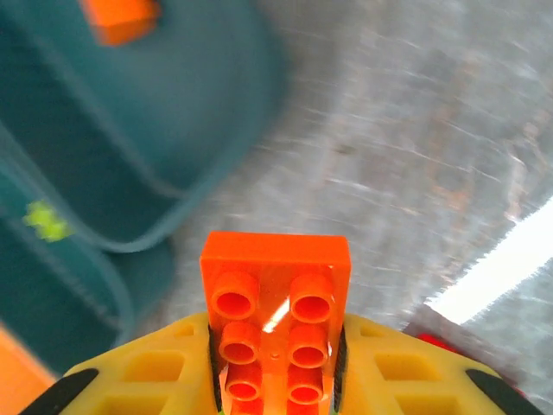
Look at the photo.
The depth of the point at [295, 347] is 73 millimetres.
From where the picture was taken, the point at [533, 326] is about 183 millimetres away.
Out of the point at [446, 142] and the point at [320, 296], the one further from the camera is the point at [446, 142].
